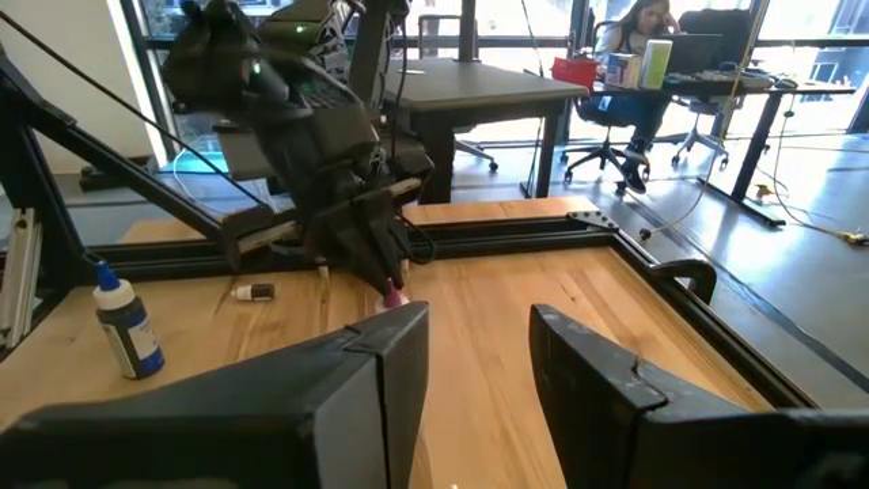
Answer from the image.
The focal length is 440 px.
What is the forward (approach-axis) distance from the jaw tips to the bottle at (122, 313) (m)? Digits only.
0.245

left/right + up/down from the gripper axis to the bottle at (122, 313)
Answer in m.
0.296 left and 0.137 down

